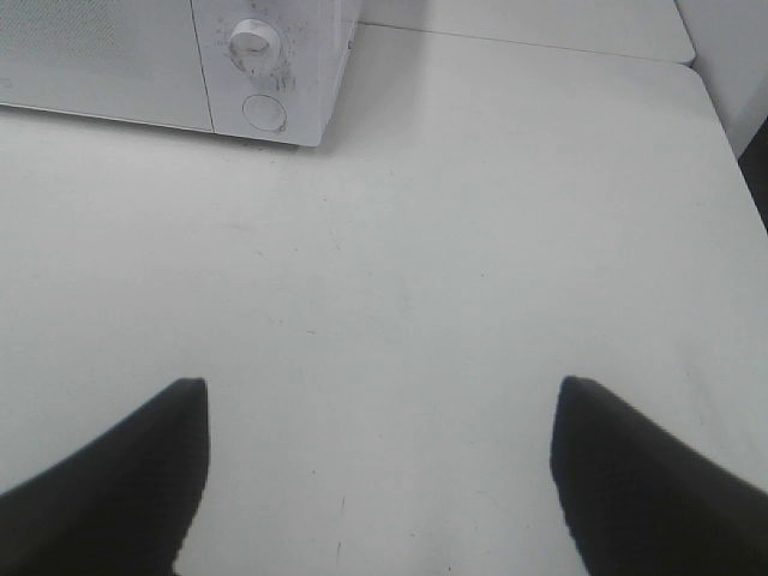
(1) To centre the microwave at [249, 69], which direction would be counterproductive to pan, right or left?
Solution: right
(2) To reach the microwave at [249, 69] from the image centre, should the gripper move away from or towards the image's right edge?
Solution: away from
